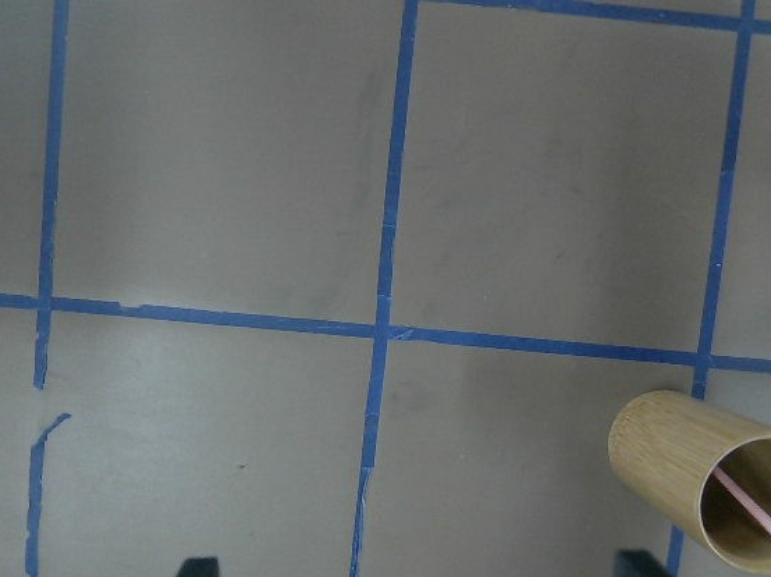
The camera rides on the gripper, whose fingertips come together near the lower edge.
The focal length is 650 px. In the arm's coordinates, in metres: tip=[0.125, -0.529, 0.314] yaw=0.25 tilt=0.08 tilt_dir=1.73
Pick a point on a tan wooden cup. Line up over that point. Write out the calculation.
Tan wooden cup: at (670, 438)
Going straight down, the gripper lands at: (379, 398)
Offset right in the picture ≈ 0.178 m
Offset up in the picture ≈ -0.020 m
Picture right, in the arm's axes = (cos(yaw), sin(yaw)) = (cos(0.25), sin(0.25)) = (0.969, 0.247)
Picture up, in the arm's axes = (-sin(yaw), cos(yaw)) = (-0.247, 0.969)
Move = offset right * picture right + offset up * picture up = 0.178 * (0.969, 0.247) + (-0.020) * (-0.247, 0.969) = (0.177, 0.025) m
Target = tip + move = (0.125, -0.529) + (0.177, 0.025) = (0.302, -0.504) m
Length of the move = sqrt(0.177^2 + 0.025^2) = 0.179 m
Already lined up (within 0.02 m)? 0.179 >= 0.02, so no
